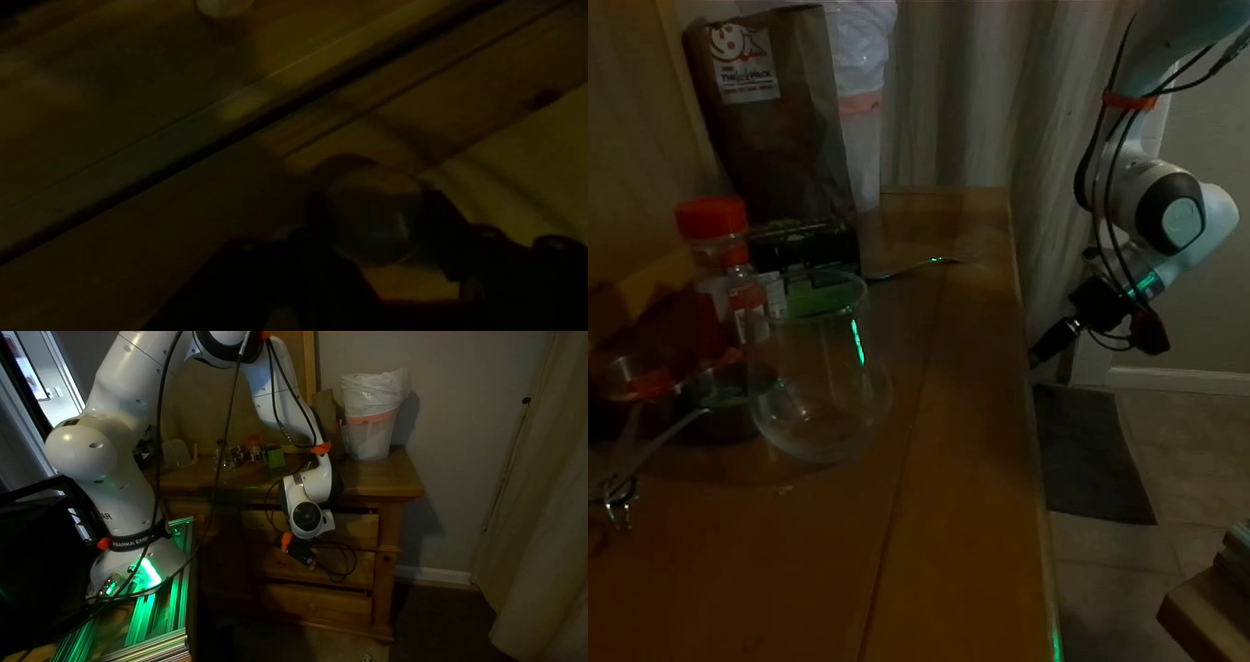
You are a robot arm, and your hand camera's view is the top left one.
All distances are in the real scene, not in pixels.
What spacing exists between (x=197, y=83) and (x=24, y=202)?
5.31 inches

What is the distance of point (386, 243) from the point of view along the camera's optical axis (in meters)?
0.16

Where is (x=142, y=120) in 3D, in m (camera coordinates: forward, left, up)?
(0.269, 0.103, 0.031)

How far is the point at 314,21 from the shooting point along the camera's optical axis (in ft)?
0.93

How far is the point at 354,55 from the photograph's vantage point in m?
0.26

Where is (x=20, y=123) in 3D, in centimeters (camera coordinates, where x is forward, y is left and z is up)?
(28.8, 19.9, 3.0)

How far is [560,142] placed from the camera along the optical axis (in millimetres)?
202

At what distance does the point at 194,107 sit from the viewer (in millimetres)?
266

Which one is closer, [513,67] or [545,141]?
[545,141]

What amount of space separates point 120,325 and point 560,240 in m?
0.20

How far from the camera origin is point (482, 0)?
0.27m

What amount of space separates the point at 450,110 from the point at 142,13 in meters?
0.25

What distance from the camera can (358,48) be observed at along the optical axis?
0.873 ft

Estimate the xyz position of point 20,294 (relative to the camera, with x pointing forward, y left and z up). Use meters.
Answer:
(0.226, 0.155, -0.073)

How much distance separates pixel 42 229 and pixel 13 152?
2.80 inches

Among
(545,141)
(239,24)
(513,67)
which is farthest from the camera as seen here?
(239,24)

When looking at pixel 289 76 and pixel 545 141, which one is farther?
pixel 289 76

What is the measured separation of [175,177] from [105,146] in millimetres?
61

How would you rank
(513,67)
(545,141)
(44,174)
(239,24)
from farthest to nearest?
(239,24) → (44,174) → (513,67) → (545,141)

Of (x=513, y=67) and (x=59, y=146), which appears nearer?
(x=513, y=67)

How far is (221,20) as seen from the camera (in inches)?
11.76

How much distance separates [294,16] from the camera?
0.949 ft

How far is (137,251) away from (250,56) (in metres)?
0.15
